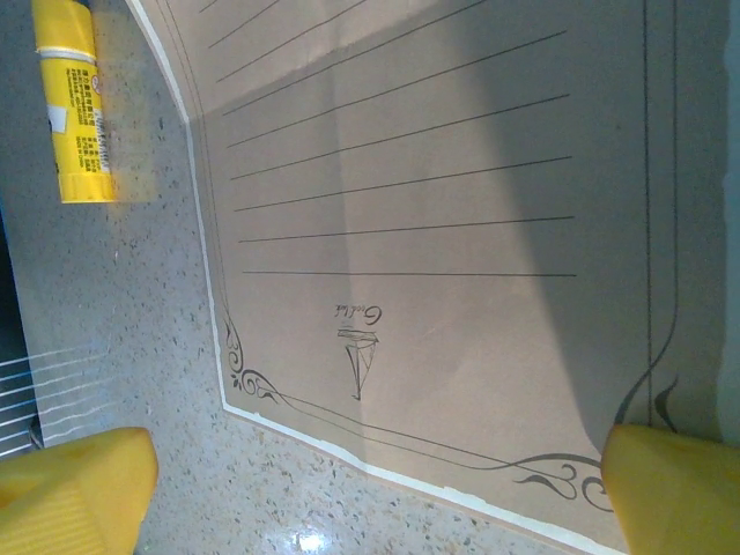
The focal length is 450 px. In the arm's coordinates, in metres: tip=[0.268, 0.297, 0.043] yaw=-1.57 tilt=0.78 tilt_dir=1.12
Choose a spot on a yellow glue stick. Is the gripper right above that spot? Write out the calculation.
Yellow glue stick: at (75, 104)
Spot straight below the gripper: (462, 401)
Offset right in the picture ≈ -0.216 m
Offset up in the picture ≈ 0.107 m
Picture right, in the arm's axes = (cos(yaw), sin(yaw)) = (cos(-1.57), sin(-1.57)) = (0.001, -1.000)
Picture up, in the arm's axes = (-sin(yaw), cos(yaw)) = (1.000, 0.001)
Move = offset right × picture right + offset up × picture up = -0.216 × (0.001, -1.000) + 0.107 × (1.000, 0.001) = (0.107, 0.216) m
New position = tip + move = (0.268, 0.297) + (0.107, 0.216) = (0.375, 0.513) m
Distance to move = √(0.107² + 0.216²) = 0.241 m
Lined up (within 0.02 m)? 0.241 ≥ 0.02, so no
